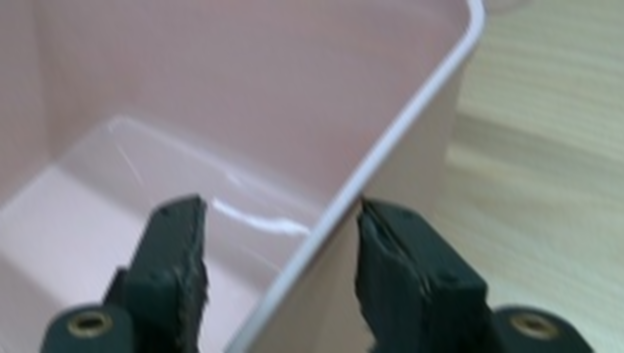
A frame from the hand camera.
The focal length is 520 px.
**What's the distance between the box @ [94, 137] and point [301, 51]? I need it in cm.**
about 15.1 centimeters

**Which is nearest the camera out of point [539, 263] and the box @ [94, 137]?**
point [539, 263]

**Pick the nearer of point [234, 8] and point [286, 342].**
point [286, 342]

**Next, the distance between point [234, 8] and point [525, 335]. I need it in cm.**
about 17.3 centimeters

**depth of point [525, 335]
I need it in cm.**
about 6.9 centimeters

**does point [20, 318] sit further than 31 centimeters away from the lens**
no

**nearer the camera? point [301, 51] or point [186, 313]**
point [186, 313]

